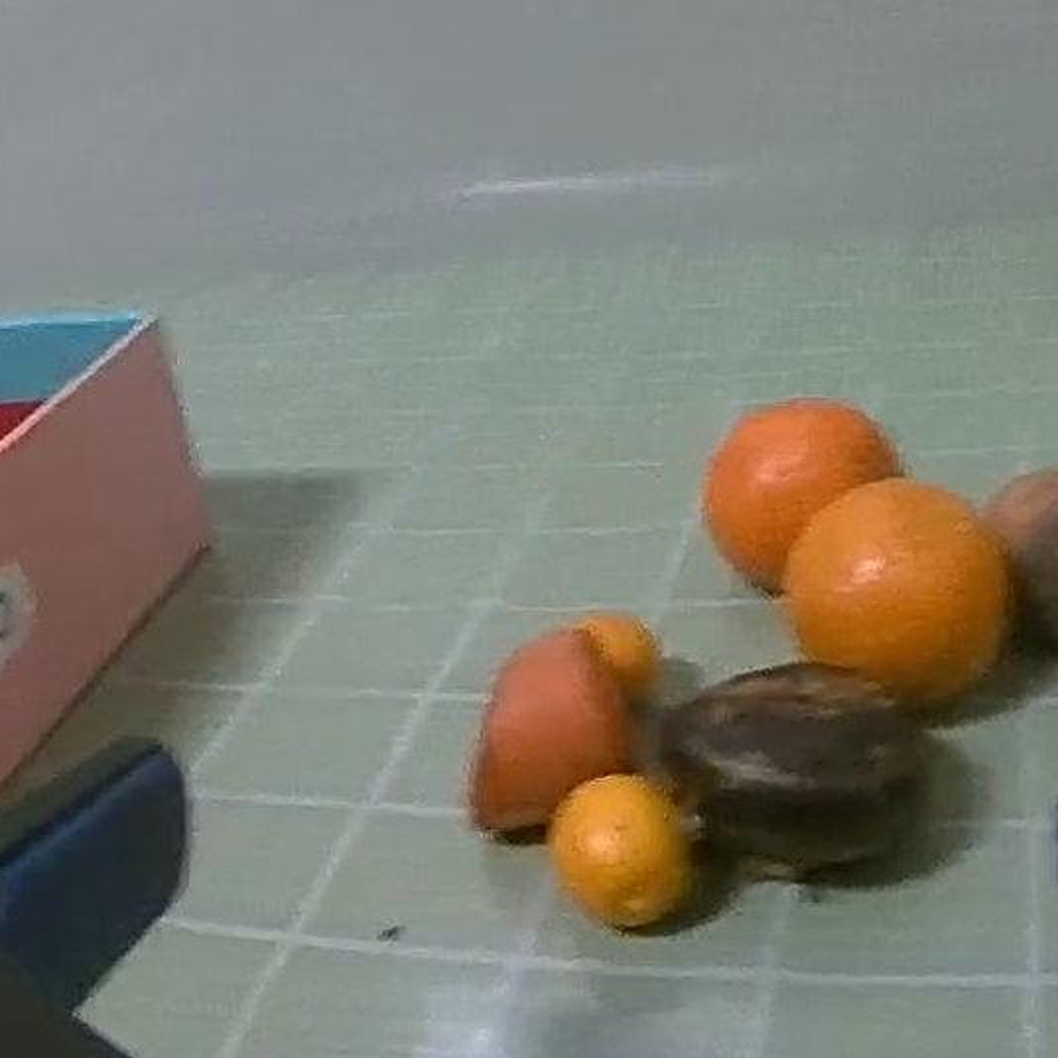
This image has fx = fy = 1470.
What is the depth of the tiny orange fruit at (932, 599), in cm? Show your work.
Actual size ≈ 3.8 cm
Endpoints: (798, 539), (1006, 633)
Size in the image = √((1006 - 798)² + (633 - 539)²) = 228 px
Distance from the camera = focal length · actual size / size in the image = 1470 · 3.8 / 228 = 24.5 cm
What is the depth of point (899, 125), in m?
0.498
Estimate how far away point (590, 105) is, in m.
0.526
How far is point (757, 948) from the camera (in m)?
0.198
